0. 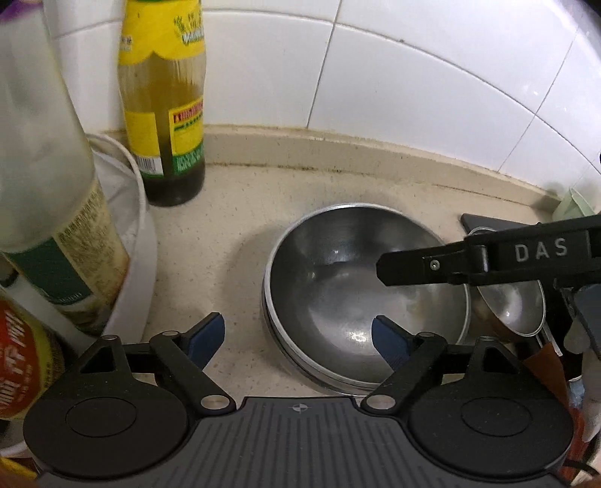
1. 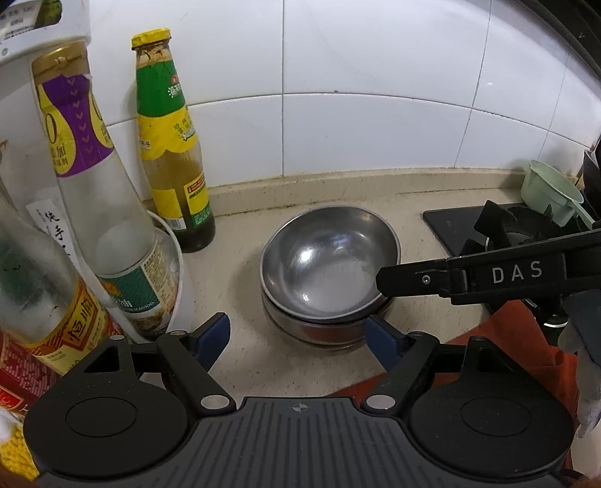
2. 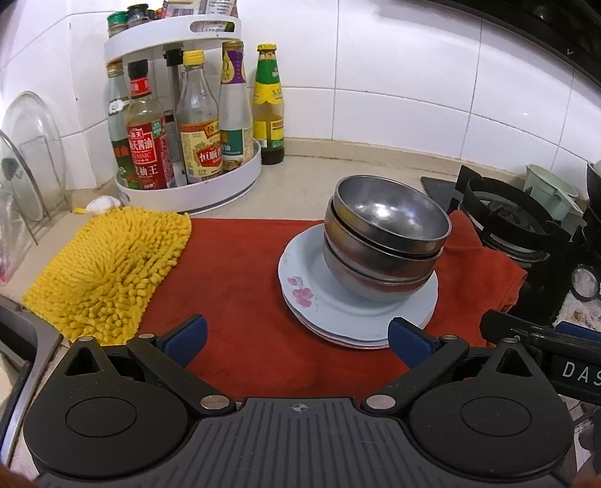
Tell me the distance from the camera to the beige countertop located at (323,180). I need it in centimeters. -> 52.3 centimeters
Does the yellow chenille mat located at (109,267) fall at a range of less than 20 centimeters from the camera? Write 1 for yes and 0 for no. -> 0
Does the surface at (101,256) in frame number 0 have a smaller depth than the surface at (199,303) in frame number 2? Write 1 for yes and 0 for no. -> 1
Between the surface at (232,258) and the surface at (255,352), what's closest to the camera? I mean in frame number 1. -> the surface at (255,352)
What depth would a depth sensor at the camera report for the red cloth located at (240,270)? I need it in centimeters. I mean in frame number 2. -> 32.8 centimeters
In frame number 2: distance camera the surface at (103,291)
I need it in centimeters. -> 27.7 centimeters
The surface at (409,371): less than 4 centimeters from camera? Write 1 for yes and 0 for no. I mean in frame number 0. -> 0
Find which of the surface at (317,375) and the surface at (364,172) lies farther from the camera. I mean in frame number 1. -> the surface at (364,172)
